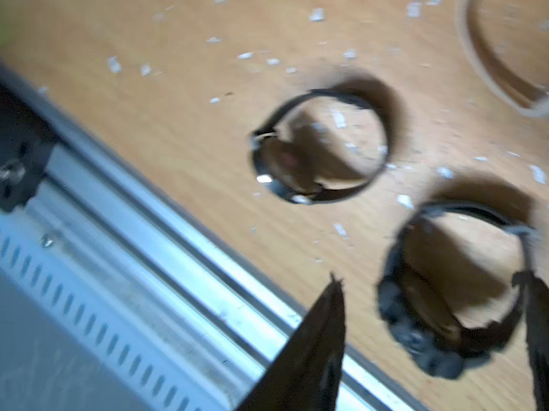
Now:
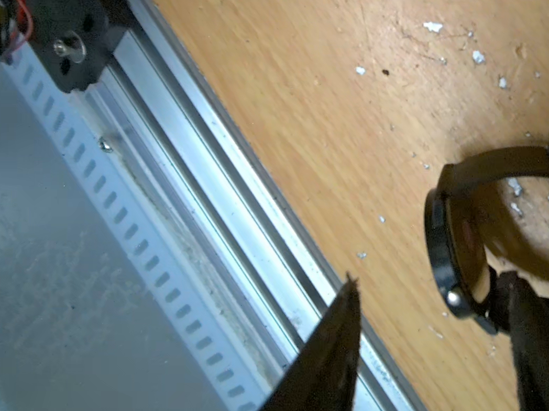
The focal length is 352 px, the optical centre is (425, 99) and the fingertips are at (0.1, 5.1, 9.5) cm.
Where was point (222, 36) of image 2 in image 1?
[125, 119]
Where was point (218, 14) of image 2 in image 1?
[119, 106]
